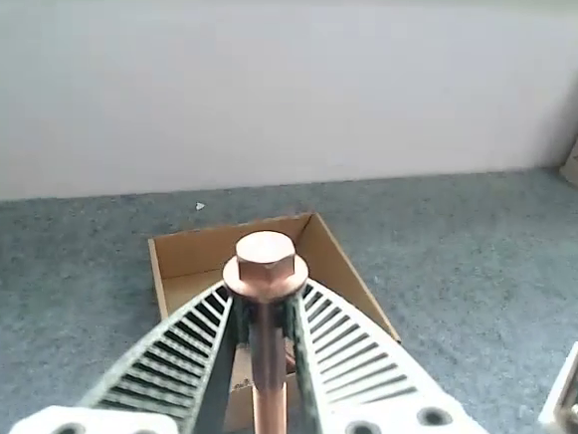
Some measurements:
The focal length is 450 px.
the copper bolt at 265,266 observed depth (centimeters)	11.0
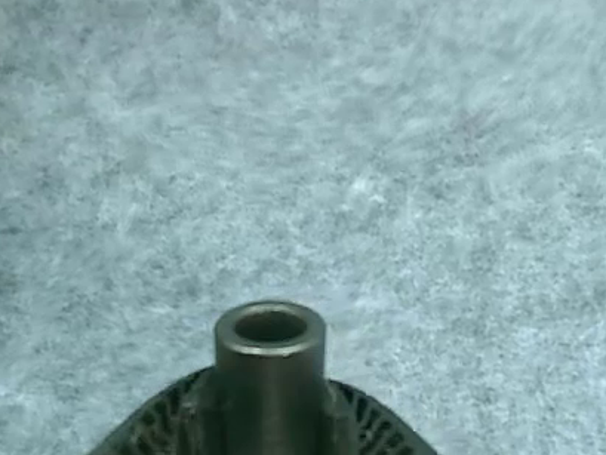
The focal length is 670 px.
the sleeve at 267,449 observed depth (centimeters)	11.0
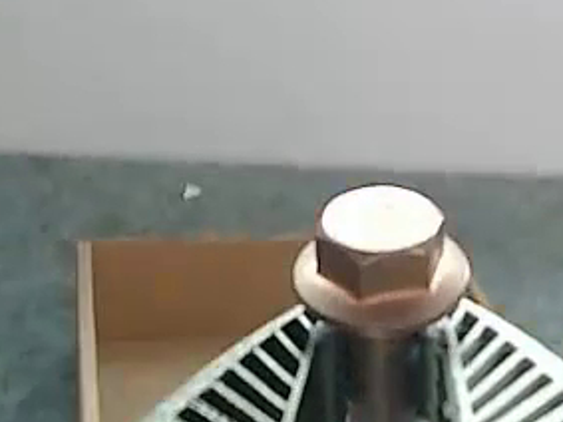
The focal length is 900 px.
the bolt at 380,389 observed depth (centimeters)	12.3
